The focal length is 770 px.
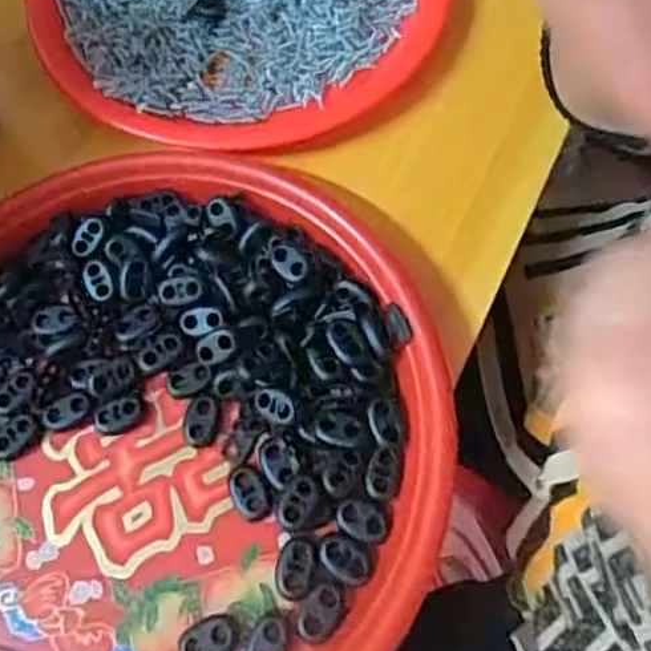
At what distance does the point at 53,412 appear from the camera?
335mm

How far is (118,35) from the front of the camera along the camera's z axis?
391 millimetres

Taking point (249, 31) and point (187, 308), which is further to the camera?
point (249, 31)

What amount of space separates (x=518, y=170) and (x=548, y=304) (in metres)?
0.084

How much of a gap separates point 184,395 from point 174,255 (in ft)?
0.196

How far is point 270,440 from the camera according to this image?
332 mm

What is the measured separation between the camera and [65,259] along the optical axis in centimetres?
34.1

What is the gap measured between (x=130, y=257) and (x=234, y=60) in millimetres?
128

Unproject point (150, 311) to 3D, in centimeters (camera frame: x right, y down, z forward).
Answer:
(-7.6, -0.8, 33.9)

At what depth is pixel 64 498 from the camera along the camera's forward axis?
33.0 centimetres

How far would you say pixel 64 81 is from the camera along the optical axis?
1.223 ft

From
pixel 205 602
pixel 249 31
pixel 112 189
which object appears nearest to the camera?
pixel 205 602

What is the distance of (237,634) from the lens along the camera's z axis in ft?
1.029

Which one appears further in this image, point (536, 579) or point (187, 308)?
point (536, 579)

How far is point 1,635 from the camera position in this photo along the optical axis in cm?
31.7

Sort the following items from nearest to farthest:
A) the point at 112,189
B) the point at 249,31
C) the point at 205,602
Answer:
the point at 205,602
the point at 112,189
the point at 249,31

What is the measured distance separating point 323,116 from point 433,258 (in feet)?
0.308

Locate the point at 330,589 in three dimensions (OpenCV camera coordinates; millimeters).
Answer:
(1, 94, 316)

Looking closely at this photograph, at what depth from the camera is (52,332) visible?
34.2cm

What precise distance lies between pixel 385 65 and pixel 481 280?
4.90 inches

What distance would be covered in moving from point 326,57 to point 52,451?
23.2 cm

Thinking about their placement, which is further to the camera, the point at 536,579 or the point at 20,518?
the point at 536,579

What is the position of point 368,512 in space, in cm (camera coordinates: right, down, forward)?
(1.6, 6.9, 32.5)
